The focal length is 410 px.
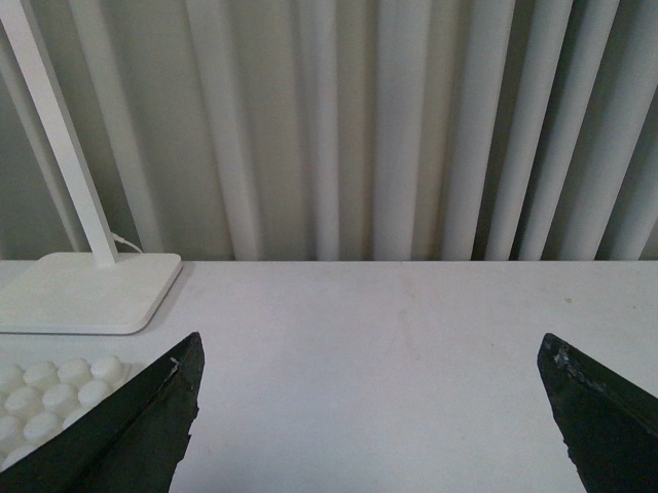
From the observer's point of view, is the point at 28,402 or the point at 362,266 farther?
the point at 362,266

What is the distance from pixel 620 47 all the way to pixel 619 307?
0.308 metres

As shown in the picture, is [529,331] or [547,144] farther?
[547,144]

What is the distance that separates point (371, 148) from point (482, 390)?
33.4cm

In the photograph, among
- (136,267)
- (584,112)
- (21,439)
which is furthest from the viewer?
(136,267)

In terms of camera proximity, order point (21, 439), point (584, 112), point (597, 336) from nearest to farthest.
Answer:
point (21, 439), point (597, 336), point (584, 112)

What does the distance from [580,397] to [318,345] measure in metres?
0.375

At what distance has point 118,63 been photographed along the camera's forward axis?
51.3cm

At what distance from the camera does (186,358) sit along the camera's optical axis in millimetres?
89

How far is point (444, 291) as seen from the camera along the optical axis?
1.755ft

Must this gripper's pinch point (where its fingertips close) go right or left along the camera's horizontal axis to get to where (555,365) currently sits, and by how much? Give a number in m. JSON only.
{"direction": "right", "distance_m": 0.044}

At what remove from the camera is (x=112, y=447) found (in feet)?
0.214

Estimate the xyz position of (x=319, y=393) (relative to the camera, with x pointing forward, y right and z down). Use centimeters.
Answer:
(38.9, -1.0, 13.5)

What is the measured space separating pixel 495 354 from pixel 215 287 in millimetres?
356

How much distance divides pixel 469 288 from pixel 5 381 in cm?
51.3

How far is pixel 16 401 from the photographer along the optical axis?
0.347 metres

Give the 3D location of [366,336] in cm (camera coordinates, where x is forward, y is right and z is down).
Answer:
(45.9, 4.2, 9.5)

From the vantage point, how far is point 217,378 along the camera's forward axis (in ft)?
1.335

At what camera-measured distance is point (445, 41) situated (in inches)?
19.18

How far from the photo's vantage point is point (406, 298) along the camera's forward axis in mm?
523

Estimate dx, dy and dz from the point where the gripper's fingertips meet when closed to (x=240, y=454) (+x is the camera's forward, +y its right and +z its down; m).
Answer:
(0.235, -0.081, 0.145)

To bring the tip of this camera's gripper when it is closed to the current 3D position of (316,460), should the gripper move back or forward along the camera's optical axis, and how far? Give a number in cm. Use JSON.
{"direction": "forward", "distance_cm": 22.9}

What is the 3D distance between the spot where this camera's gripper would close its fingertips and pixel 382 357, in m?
0.344

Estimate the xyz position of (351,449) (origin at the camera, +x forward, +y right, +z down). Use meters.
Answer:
(0.338, 0.018, 0.164)

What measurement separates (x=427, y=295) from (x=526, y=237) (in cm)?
19.3

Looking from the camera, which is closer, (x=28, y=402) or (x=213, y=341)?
(x=28, y=402)

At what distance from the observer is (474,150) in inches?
20.73
